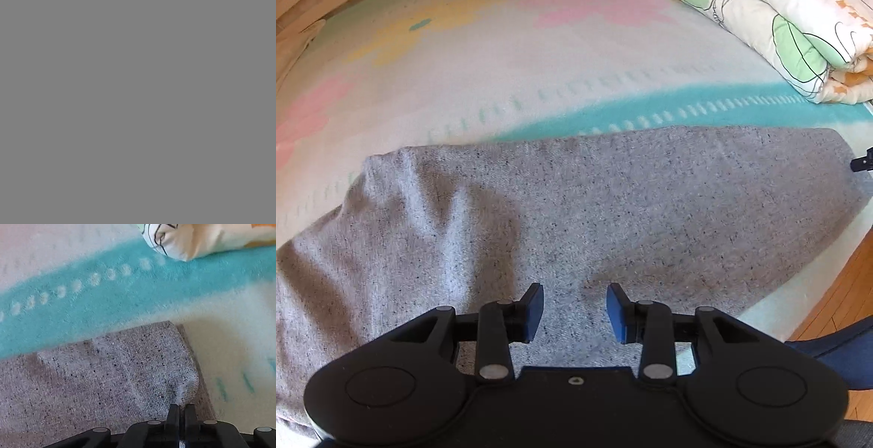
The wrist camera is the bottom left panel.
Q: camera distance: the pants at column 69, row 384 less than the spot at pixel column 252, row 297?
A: yes
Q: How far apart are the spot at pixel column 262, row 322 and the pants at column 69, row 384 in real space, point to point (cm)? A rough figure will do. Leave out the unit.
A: 17
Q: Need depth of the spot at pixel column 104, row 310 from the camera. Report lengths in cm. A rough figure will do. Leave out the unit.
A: 22
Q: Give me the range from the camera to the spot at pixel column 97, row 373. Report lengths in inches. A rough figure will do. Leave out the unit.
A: 7
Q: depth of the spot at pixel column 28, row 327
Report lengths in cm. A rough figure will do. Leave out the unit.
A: 22
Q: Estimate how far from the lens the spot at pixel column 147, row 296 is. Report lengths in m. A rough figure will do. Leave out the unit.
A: 0.22
